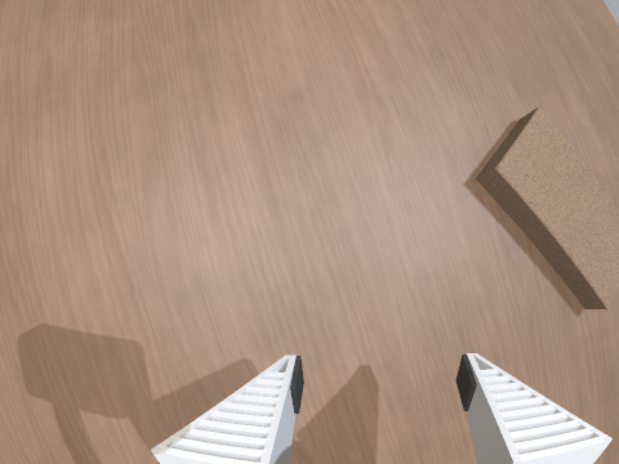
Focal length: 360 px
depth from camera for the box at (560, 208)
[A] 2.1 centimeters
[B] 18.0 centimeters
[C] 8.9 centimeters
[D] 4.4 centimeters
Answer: B
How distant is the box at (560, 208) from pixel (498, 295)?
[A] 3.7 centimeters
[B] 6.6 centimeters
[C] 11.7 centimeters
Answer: B
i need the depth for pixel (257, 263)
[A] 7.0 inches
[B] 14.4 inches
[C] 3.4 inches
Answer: A
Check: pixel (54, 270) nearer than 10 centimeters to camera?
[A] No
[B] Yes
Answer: A
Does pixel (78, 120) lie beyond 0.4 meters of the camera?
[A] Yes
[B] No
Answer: B
